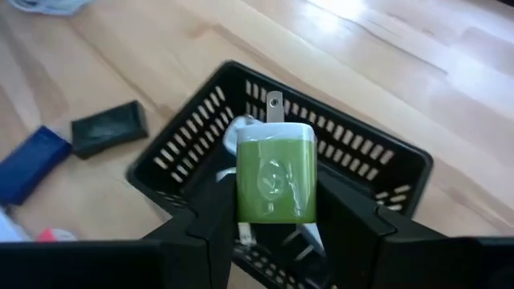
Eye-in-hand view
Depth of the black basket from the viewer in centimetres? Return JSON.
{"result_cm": 17.6}
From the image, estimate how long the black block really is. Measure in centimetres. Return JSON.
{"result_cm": 6.3}
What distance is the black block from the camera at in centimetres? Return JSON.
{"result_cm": 22.5}
